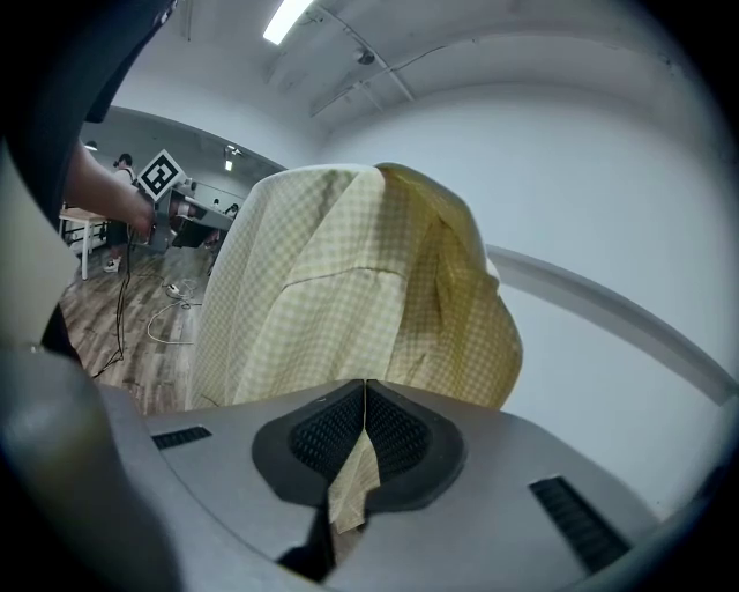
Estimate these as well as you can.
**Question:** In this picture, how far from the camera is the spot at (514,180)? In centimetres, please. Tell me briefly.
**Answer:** Depth: 78.5cm.

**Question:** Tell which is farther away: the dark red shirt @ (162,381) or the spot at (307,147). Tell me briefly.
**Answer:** No dark red shirt in view, so I can't say.

